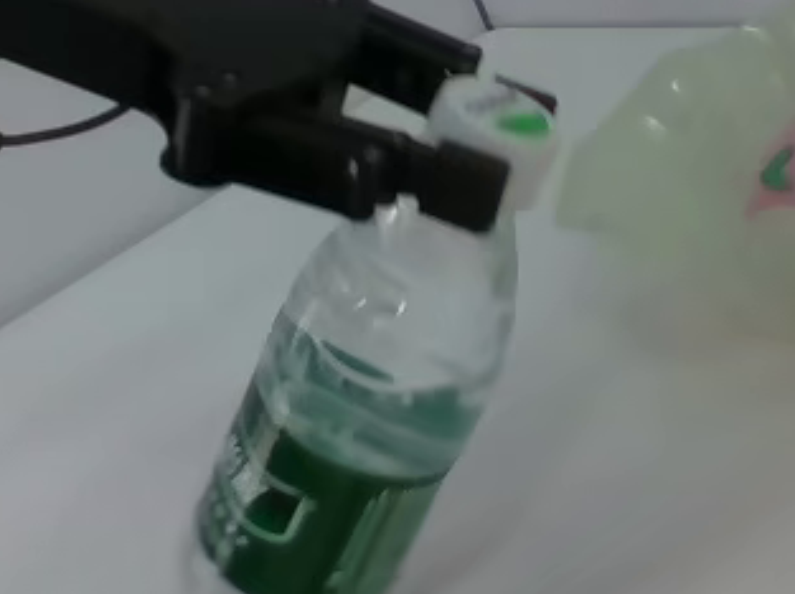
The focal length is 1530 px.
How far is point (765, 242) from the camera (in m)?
0.459
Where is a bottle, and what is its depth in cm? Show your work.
Position in the image: (384, 356)
Edge pixels: (276, 328), (474, 426)
Size in the image = sqrt((474 - 276)^2 + (426 - 328)^2) = 221 px
Actual size ≈ 5.4 cm
Distance = focal length * actual size / size in the image = 1530 * 5.4 / 221 = 37.4 cm
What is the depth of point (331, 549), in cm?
38.3
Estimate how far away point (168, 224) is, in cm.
93.4
